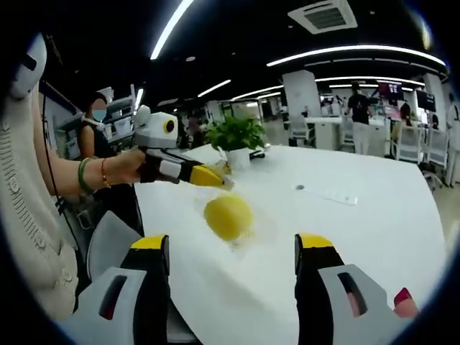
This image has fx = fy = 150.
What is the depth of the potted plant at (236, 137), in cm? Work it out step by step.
True span ~ 25.3 cm
Edges: (224, 150), (255, 121)
Span in pixels = sqrt((255 - 224)**2 + (150 - 121)**2) = 42 px
Distance from the camera = focal length * true span / span in pixels = 150 * 25.3 / 42 = 90.4 cm
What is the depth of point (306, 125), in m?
2.922
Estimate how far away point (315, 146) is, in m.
2.912
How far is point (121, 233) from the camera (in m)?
0.363
